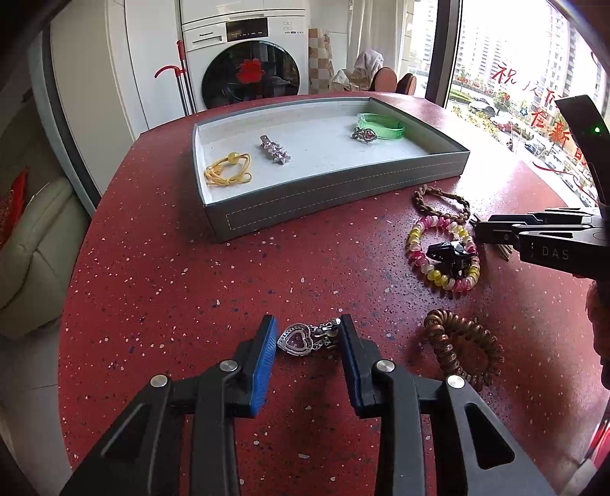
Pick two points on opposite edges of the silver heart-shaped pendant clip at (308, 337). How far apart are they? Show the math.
Actual span ≈ 1.5 cm
Endpoints: (307, 324), (311, 352)
Apparent span = √((311 − 307)² + (352 − 324)²) = 28 px
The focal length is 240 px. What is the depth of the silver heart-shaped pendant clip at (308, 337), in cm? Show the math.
Distance = focal length × actual span / apparent span = 240 × 1.5 / 28 = 12.9 cm
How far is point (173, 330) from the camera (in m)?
0.13
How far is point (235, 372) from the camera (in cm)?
7.4
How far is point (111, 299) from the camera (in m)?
0.14
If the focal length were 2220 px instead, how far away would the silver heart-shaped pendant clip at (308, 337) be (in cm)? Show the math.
Distance = focal length × actual span / apparent span = 2220 × 1.5 / 28 = 118.9 cm
